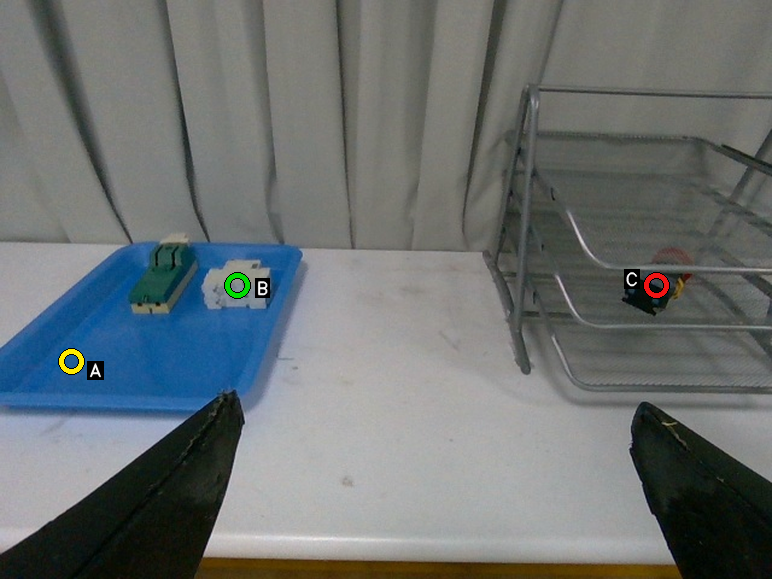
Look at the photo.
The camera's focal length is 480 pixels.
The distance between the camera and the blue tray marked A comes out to 51.1 centimeters.
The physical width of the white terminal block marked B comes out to 8.5 centimeters.
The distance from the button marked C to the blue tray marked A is 62.5 centimeters.
